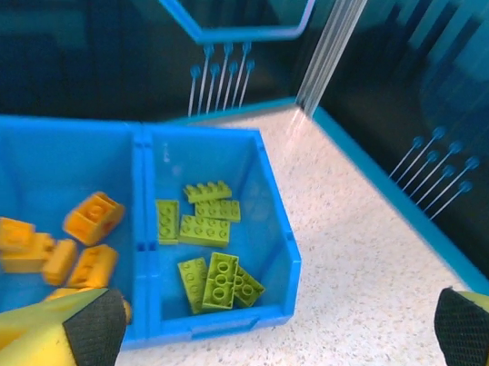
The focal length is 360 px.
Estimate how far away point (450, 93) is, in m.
0.56
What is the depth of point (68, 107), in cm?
50.4
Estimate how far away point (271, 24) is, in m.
0.60
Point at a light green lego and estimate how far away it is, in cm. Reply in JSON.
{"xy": [194, 270], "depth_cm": 42.1}
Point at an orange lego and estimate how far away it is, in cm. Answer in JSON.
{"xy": [94, 218], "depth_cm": 40.8}
